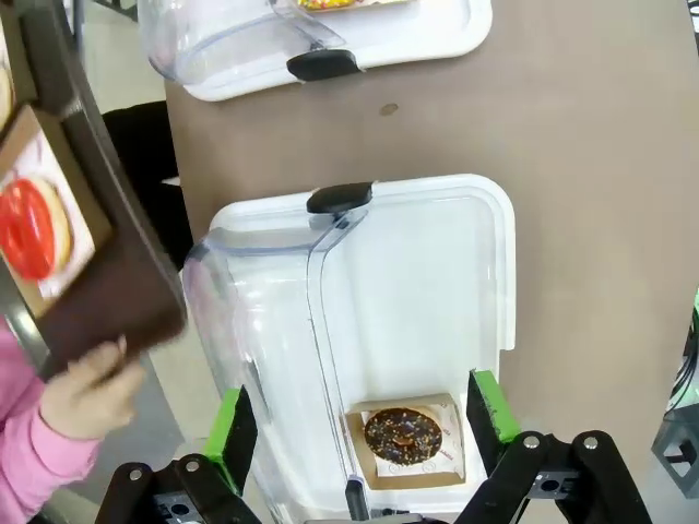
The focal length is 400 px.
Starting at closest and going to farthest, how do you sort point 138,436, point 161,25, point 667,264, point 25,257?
point 161,25, point 25,257, point 667,264, point 138,436

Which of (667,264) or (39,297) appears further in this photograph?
(667,264)

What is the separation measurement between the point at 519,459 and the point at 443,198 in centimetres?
29.1

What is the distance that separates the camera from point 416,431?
16.61 inches

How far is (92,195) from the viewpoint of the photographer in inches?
9.95

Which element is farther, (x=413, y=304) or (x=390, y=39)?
(x=413, y=304)

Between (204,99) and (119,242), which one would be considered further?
(204,99)

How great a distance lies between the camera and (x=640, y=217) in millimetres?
330

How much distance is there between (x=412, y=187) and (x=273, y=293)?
0.193 m

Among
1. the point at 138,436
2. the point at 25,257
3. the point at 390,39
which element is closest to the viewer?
the point at 25,257

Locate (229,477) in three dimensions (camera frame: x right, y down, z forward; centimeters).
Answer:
(-3.5, 6.1, 10.1)

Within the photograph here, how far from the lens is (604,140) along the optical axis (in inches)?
12.40

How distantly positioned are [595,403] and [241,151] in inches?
20.20

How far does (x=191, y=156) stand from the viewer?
0.401m

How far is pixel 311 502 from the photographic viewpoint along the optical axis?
0.527 m

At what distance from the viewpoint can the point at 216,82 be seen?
344mm

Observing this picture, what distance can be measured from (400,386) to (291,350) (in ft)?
0.439

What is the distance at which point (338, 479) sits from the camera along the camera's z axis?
51.5 centimetres

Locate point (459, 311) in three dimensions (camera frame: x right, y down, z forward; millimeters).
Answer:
(114, 45, 396)

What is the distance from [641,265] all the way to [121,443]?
2674 millimetres

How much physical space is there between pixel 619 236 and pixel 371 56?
0.994ft

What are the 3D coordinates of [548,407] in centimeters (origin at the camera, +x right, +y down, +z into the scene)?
(24.5, 17.2, 42.1)

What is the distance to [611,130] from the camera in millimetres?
310
